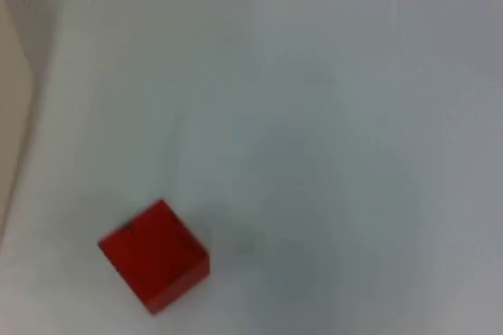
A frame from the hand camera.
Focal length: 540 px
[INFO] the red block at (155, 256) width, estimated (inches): 1.9
